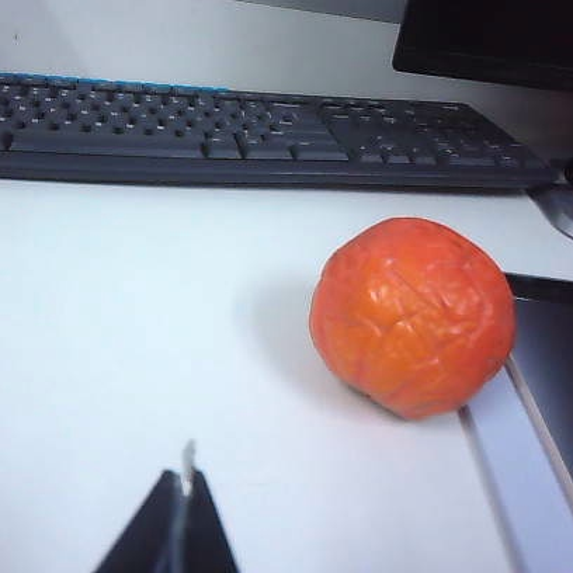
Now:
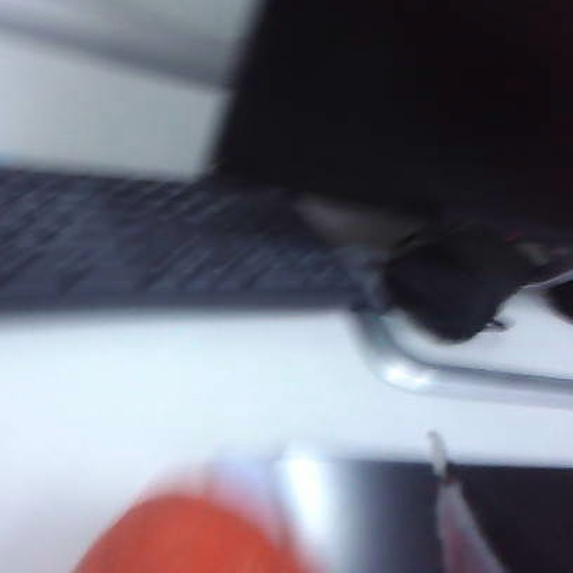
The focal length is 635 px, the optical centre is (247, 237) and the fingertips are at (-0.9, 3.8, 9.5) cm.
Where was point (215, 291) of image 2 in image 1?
[415, 163]
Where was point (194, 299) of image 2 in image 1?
[396, 170]
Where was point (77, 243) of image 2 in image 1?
[300, 131]
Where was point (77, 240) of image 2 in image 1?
[300, 129]
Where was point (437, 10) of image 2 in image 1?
out of view
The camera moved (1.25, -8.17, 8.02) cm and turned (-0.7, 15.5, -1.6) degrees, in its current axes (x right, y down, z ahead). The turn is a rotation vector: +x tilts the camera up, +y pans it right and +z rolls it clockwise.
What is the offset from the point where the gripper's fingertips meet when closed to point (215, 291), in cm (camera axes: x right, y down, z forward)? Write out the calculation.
Same point in image 1: (415, 163)
Lens distortion: small
With the camera's turn undone = (415, 163) rotated by (0.7, -15.5, 1.6) degrees = (242, 160)
Shift in y = 160 - 291 = -131 px
Pixels from centre = 160 - 237 = -77 px
Depth = (focal length * move down - pixels from centre * move ahead) / shift = (635 * (-8.17) - (-77) * 8.02) / (-131) = (-5187.95 - (-617.54)) / (-131) = -4570.41 / (-131) = 34.9 cm
Right of the camera = (x - centre x) * depth / focal length = (215 - 247) * 34.9 / 635 = -1.8 cm
Down from the camera = (y - centre y) * depth / focal length = (291 - 237) * 34.9 / 635 = 3.0 cm
From the fingertips = (right, down, depth) - fingertips = (-1.8, 3.0, 34.9) - (-0.9, 3.8, 9.5) = (-0.9, -0.8, 25.4) cm
Between the fingers? no
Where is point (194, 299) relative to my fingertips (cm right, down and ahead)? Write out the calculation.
Same point in image 1: (396, 170)
Lens distortion: small
With the camera's turn undone = (396, 170) rotated by (0.7, -15.5, 1.6) degrees = (224, 166)
Shift in y = 166 - 299 = -133 px
Pixels from centre = 166 - 237 = -71 px
Depth = (focal length * move down - pixels from centre * move ahead) / shift = (635 * (-8.17) - (-71) * 8.02) / (-133) = (-5187.95 - (-569.42)) / (-133) = -4618.53 / (-133) = 34.7 cm
Right of the camera = (x - centre x) * depth / focal length = (194 - 247) * 34.7 / 635 = -2.9 cm
Down from the camera = (y - centre y) * depth / focal length = (299 - 237) * 34.7 / 635 = 3.4 cm
From the fingertips = (right, down, depth) - fingertips = (-2.9, 3.4, 34.7) - (-0.9, 3.8, 9.5) = (-2.0, -0.4, 25.2) cm
Between the fingers? no
